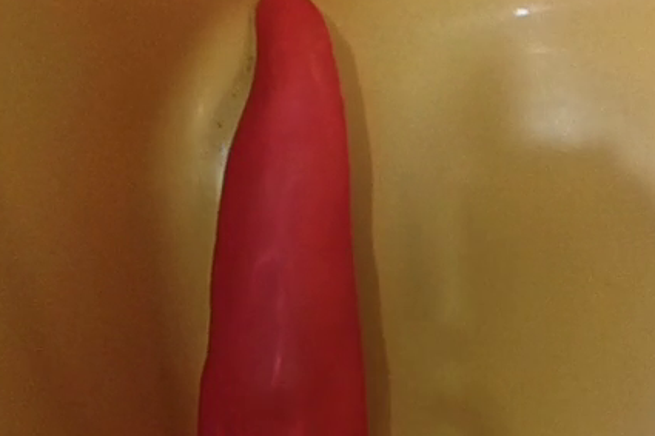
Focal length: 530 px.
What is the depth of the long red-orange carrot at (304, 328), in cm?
10.0
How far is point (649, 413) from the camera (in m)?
0.095
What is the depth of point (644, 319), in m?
0.092
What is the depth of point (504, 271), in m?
0.100
